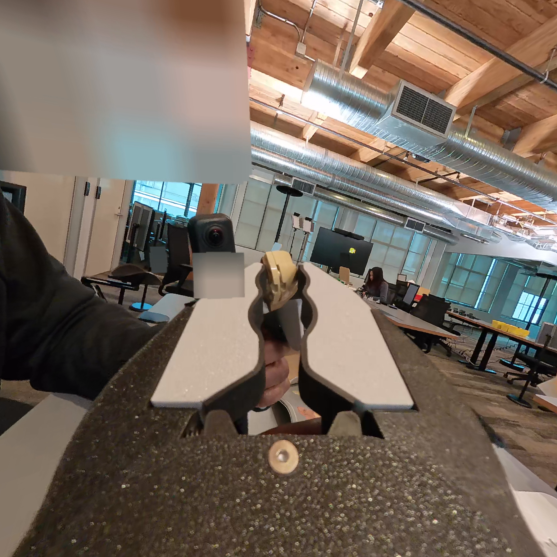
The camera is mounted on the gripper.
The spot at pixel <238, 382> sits 0.07 m from the camera.
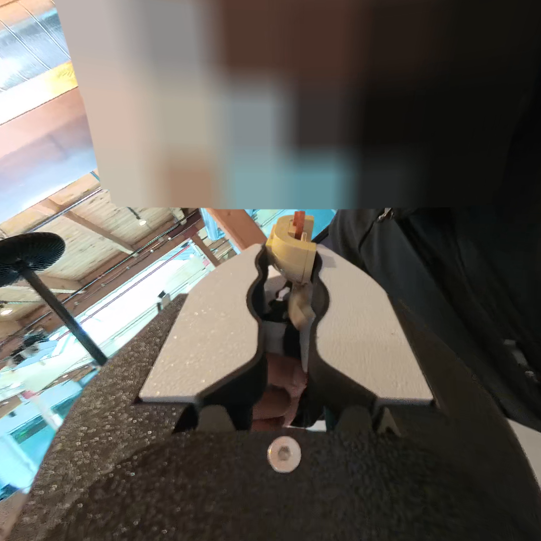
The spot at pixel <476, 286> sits 0.22 m from the camera.
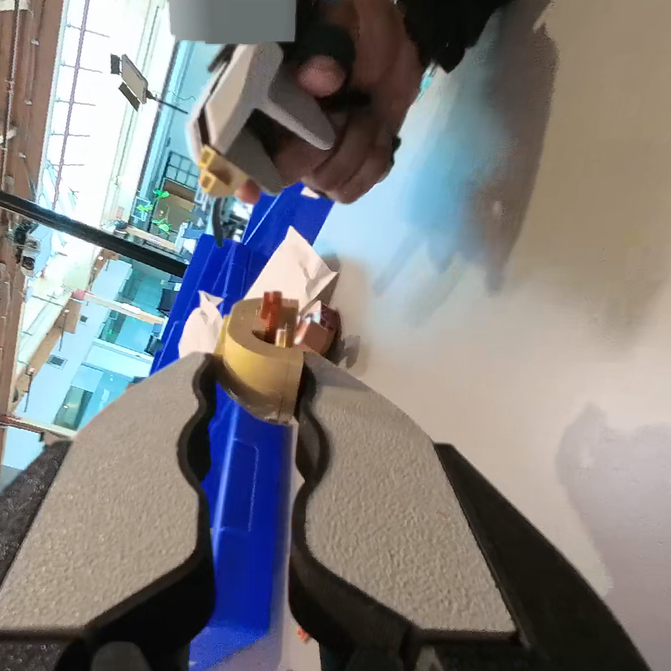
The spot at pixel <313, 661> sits 0.24 m from the camera.
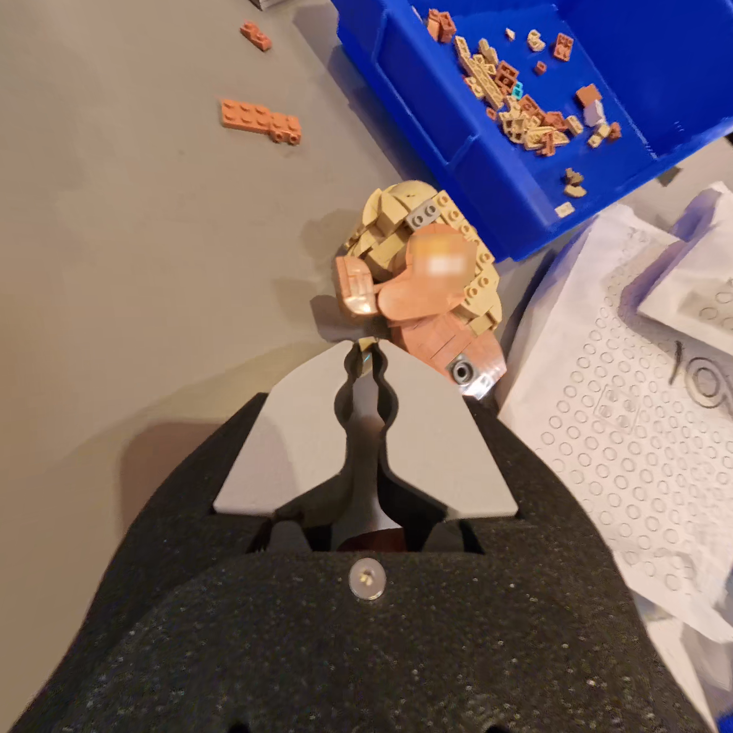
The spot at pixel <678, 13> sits 0.25 m from the camera.
